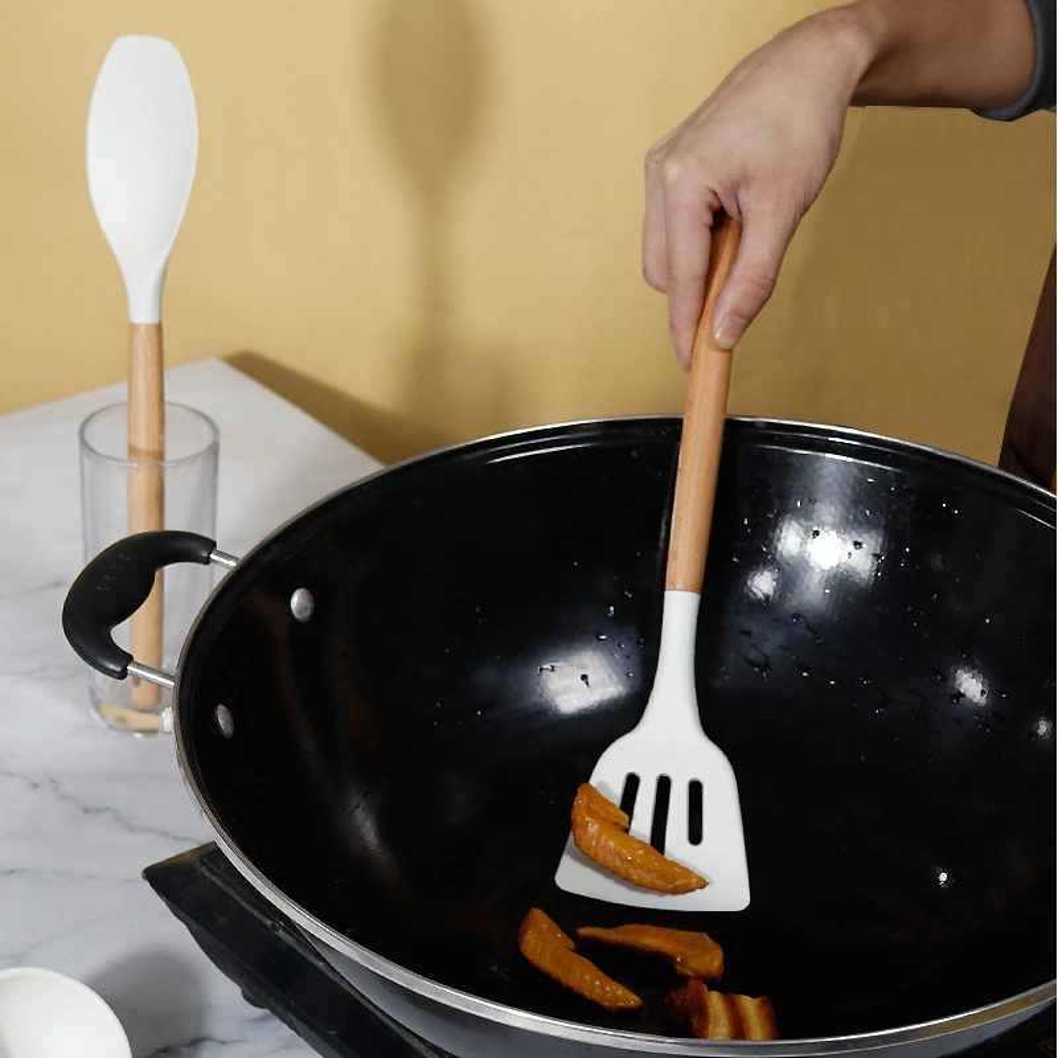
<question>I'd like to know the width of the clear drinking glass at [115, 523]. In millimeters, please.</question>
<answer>64</answer>
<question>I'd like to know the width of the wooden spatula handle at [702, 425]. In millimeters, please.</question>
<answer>18</answer>
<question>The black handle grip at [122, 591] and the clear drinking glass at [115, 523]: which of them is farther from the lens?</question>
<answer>clear drinking glass</answer>
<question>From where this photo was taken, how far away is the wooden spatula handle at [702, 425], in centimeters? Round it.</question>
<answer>92</answer>
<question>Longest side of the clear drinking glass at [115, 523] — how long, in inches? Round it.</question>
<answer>6</answer>
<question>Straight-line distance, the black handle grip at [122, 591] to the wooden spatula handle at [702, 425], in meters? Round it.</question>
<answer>0.28</answer>
